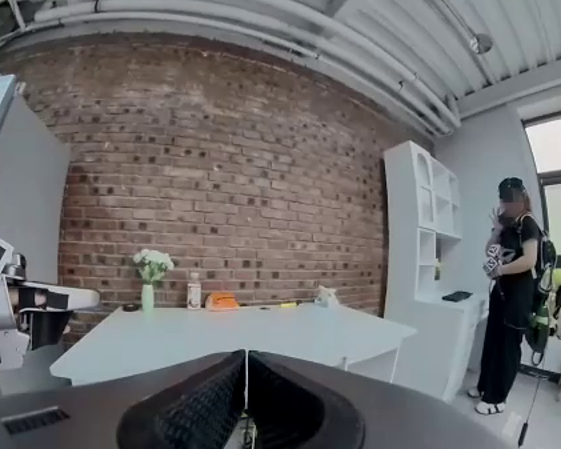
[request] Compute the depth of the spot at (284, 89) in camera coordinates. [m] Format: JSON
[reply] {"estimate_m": 1.35}
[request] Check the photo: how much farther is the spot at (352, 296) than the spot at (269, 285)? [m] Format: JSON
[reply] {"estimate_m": 0.26}
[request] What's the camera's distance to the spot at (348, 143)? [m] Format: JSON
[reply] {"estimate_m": 1.54}
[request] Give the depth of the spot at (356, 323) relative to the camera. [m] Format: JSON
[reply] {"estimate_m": 0.81}
